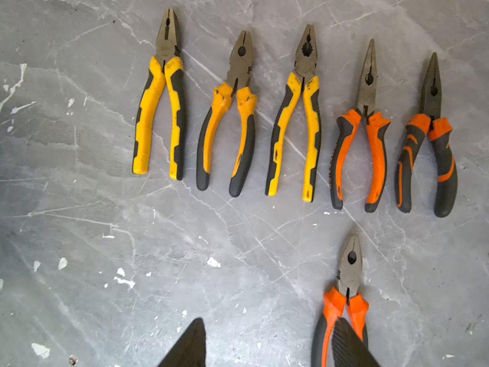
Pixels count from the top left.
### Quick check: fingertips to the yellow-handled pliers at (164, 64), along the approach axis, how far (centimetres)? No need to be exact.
The yellow-handled pliers at (164, 64) is 23 centimetres ahead.

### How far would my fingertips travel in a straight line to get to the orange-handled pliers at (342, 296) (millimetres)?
Something like 172 millimetres.

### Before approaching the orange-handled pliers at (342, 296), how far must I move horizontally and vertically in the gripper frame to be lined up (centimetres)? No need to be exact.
Shift 8 centimetres to the right and 11 centimetres down.

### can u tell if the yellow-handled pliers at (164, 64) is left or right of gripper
Left, that's it.

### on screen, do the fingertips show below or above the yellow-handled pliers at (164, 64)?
The fingertips appear below the yellow-handled pliers at (164, 64) in the photo.

